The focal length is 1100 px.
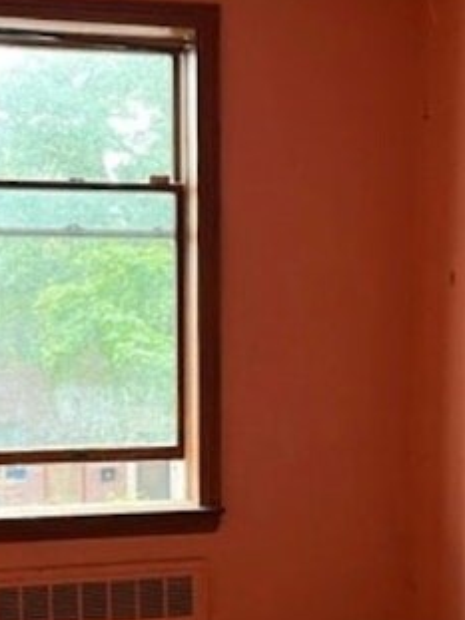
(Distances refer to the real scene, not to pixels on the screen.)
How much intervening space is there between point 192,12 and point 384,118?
2.45 ft

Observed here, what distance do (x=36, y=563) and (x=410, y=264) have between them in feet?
5.48

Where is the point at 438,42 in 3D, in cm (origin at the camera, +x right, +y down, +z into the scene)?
(69, -88, 381)

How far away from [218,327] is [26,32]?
113cm

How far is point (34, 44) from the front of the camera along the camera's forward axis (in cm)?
370

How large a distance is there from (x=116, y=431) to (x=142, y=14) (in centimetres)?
137

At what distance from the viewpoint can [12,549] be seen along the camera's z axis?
11.8ft

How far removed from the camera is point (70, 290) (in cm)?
370

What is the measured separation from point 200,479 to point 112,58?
1438 millimetres

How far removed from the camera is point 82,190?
370 centimetres

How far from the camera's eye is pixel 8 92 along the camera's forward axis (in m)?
3.68

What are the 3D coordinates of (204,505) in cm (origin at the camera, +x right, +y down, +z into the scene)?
(-10, 68, 375)

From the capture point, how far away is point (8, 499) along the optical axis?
3.68 meters

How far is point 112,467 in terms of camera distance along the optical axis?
3.77 meters

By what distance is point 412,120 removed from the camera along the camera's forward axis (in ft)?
12.9

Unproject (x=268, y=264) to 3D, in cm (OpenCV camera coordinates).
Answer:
(12, -15, 382)

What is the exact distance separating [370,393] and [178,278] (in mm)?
798

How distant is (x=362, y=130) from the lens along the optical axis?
3.90 meters
